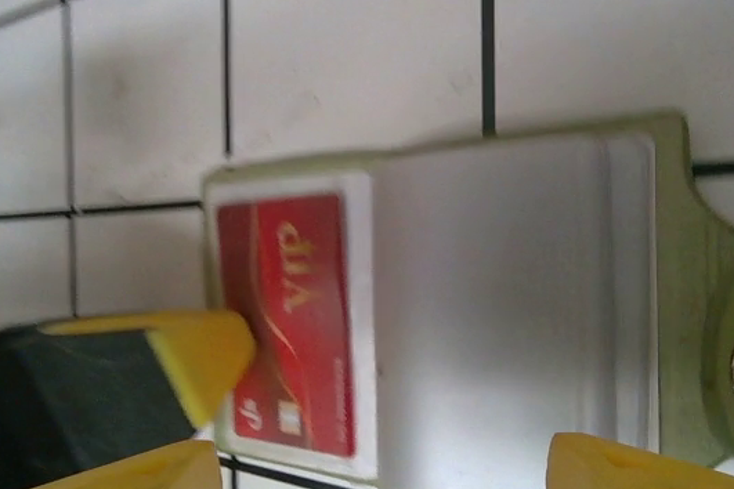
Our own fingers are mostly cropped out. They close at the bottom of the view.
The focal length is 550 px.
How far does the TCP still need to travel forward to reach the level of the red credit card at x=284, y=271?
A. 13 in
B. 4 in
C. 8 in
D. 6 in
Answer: B
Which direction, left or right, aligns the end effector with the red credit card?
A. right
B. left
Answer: B
